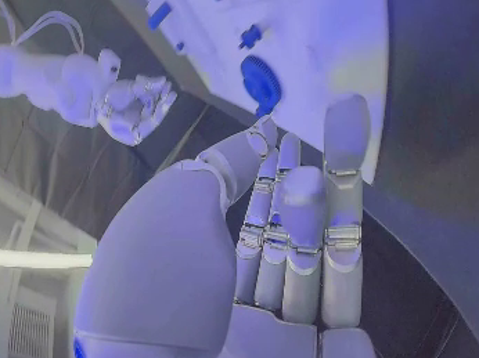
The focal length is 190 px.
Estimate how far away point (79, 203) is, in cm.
114.9
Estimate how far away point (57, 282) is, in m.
1.837
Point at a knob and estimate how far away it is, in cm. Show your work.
Location: (259, 85)
Edges: (249, 56), (272, 107)
Size in the image = √((272 - 249)² + (107 - 56)²) = 56 px
True size ≈ 5.2 cm
Depth = focal length × true size / size in the image = 190 × 5.2 / 56 = 17.6 cm
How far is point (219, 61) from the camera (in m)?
0.251
